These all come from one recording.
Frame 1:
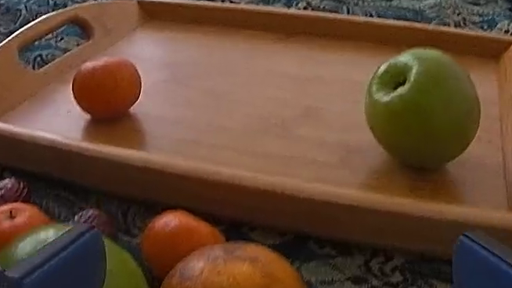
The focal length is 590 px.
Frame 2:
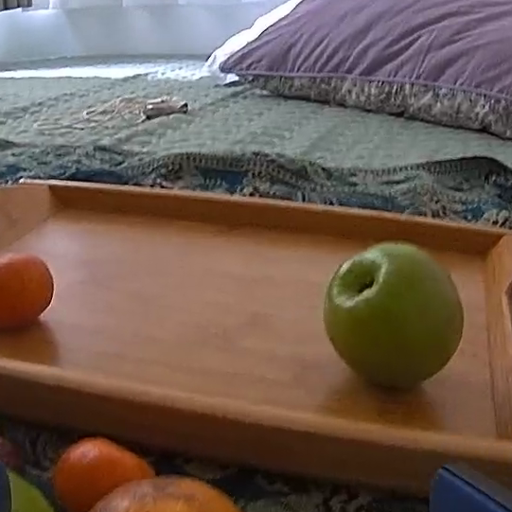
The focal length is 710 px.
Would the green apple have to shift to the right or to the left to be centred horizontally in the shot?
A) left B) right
A
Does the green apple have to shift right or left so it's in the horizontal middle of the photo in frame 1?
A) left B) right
A
